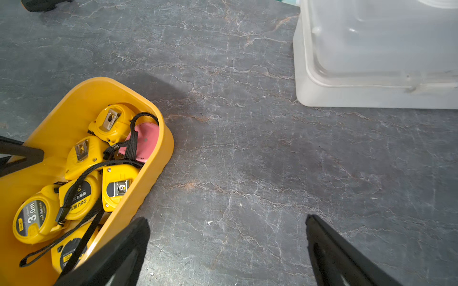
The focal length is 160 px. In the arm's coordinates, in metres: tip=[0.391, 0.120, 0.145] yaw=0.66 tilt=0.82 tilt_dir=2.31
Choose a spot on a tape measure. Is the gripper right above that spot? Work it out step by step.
Tape measure: pixel (35, 227)
Spot straight below the gripper: (233, 213)
Gap right in the picture ~ -0.250 m
Gap up in the picture ~ -0.017 m
Picture right, in the arm's axes = (cos(yaw), sin(yaw)) = (cos(0.66), sin(0.66)) = (0.790, 0.613)
Picture up, in the arm's axes = (-sin(yaw), cos(yaw)) = (-0.613, 0.790)
Move = gap right * picture right + gap up * picture up = -0.250 * (0.790, 0.613) + (-0.017) * (-0.613, 0.790) = (-0.187, -0.167) m
New position = tip + move = (0.391, 0.120) + (-0.187, -0.167) = (0.204, -0.047) m
Length of the move = sqrt((-0.187)**2 + (-0.167)**2) = 0.251 m
Lined up (within 0.02 m)? 0.251 >= 0.02, so no
